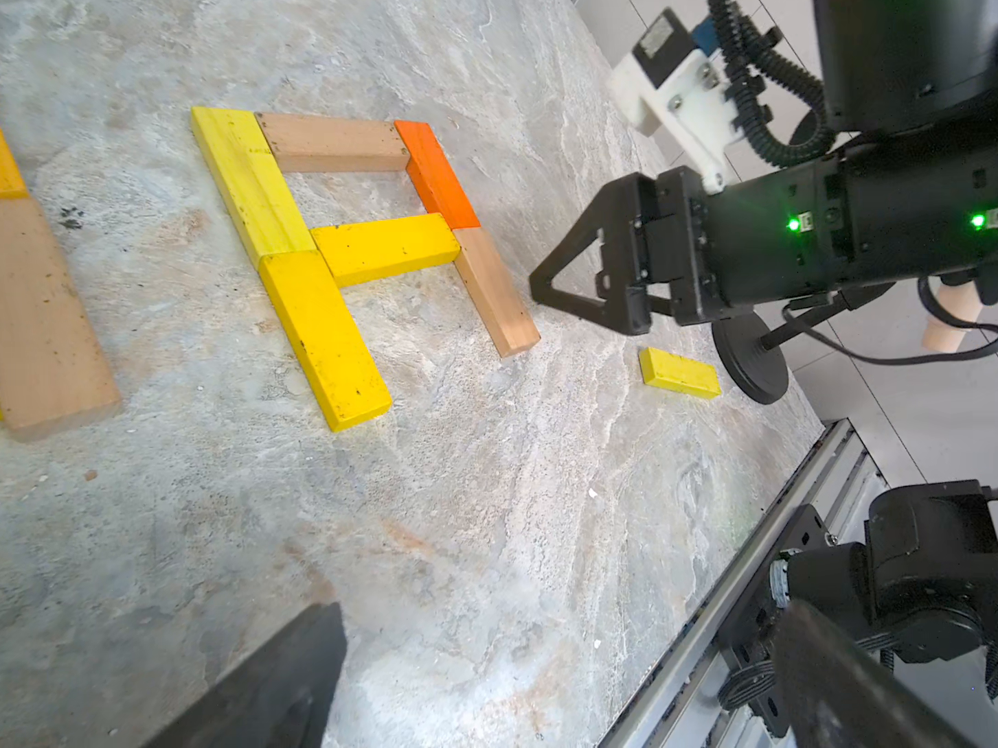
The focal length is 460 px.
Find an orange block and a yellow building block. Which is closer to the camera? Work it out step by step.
Orange block: pixel (441, 194), depth ≈ 32.4 cm
Yellow building block: pixel (253, 189), depth ≈ 24.5 cm
Depths: 24.5 < 32.4
Answer: yellow building block
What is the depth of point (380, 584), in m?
0.213
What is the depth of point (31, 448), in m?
0.166
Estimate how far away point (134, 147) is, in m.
0.231
